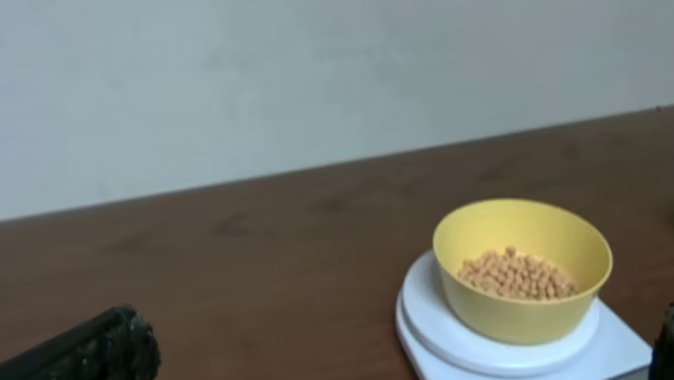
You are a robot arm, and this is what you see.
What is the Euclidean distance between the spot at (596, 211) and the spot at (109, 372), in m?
~0.540 m
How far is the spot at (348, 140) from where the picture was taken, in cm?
~66.2 cm
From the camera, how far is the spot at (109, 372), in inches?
~3.5 in
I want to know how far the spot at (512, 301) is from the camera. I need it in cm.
~29.6 cm
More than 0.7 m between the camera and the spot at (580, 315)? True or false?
false
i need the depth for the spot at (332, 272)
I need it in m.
~0.472 m
